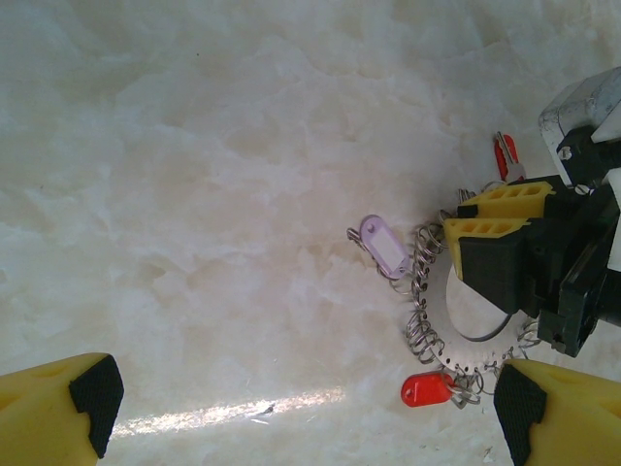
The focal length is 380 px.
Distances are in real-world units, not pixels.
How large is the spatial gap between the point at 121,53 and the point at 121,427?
7.50 inches

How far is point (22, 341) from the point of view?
17.6 cm

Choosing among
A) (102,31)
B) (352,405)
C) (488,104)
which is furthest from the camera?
(488,104)

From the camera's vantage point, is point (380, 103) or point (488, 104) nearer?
point (380, 103)

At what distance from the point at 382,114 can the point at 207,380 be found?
0.201m

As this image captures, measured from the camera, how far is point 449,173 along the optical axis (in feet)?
0.945

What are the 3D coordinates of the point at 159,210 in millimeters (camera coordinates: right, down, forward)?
(-76, -14, 200)

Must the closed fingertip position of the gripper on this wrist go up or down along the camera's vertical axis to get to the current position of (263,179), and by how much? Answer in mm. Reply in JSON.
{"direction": "up", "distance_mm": 68}

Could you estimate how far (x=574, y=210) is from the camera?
0.210 metres

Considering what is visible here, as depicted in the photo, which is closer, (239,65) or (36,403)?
(36,403)

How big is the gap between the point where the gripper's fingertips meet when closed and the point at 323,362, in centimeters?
16.1

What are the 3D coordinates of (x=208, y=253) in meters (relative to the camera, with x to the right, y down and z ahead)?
(-0.053, 0.010, 0.212)

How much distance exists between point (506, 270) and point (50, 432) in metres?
0.216

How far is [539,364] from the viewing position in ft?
0.277

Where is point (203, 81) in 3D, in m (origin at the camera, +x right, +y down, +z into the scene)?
(-0.055, -0.084, 0.206)

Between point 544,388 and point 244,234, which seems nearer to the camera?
point 544,388

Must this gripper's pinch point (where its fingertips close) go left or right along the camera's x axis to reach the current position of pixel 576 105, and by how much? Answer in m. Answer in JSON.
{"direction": "right", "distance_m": 0.116}

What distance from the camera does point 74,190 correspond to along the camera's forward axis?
18.3cm

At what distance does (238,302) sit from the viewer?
0.221m

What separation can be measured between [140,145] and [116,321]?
9.1 centimetres

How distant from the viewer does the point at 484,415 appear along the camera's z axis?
31.8cm

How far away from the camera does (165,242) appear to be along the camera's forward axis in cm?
20.2

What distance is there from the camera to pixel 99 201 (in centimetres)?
18.7

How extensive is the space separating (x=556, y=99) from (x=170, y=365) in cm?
23.5

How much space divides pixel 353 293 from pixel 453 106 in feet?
0.529

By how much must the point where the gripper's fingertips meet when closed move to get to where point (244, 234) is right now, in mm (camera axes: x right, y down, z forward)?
(-35, -35, 127)

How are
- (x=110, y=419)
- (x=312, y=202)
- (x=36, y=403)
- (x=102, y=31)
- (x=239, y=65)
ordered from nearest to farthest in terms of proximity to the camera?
(x=36, y=403)
(x=110, y=419)
(x=102, y=31)
(x=239, y=65)
(x=312, y=202)
